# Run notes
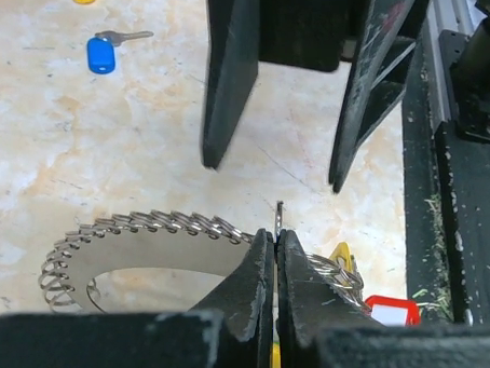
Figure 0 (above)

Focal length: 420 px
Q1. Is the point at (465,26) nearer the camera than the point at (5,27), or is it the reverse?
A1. the point at (5,27)

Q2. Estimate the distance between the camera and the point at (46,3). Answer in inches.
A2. 16.6 in

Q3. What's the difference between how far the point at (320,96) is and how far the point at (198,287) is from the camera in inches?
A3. 5.5 in

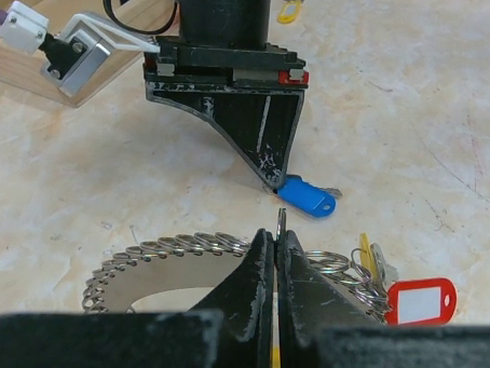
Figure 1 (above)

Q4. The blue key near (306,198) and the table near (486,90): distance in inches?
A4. 8.4 in

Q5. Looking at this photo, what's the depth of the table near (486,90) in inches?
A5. 14.7 in

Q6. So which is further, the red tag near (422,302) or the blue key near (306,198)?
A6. the blue key

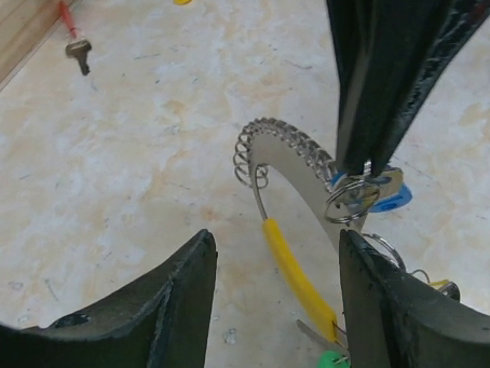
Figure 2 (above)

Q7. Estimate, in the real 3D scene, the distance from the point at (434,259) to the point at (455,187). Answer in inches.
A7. 2.3 in

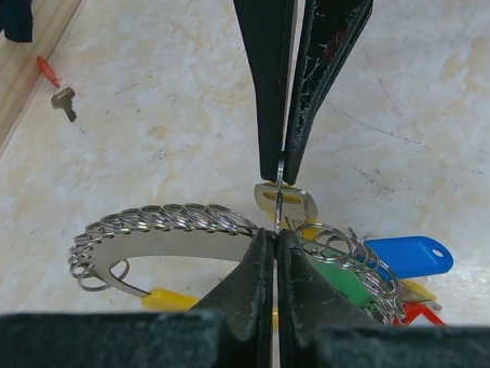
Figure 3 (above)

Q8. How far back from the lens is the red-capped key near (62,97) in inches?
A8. 17.0 in

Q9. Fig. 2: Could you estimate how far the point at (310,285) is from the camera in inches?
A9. 9.2 in

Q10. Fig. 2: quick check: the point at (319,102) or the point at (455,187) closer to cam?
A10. the point at (455,187)

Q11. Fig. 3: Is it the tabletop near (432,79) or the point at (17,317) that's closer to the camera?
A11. the point at (17,317)

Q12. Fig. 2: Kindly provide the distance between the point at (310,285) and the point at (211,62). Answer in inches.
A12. 9.2 in

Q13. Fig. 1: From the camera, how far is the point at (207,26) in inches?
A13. 9.8 in

